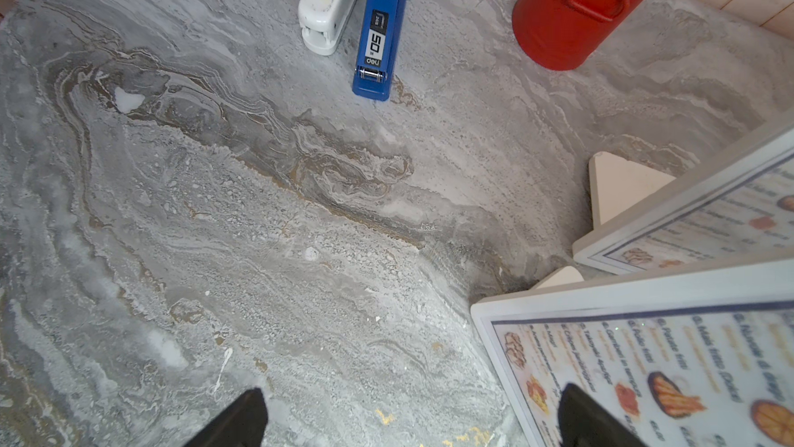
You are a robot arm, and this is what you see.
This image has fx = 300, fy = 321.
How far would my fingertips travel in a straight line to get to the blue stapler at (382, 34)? 23.5 centimetres
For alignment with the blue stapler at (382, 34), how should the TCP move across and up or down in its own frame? left by 2.2 centimetres, then up by 10.9 centimetres
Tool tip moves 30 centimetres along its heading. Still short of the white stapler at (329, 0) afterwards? no
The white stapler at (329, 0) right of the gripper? no
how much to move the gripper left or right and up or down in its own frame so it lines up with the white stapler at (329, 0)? left by 6.2 centimetres, then up by 13.0 centimetres
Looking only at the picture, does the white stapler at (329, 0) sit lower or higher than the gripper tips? higher
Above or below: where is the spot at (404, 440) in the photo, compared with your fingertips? below
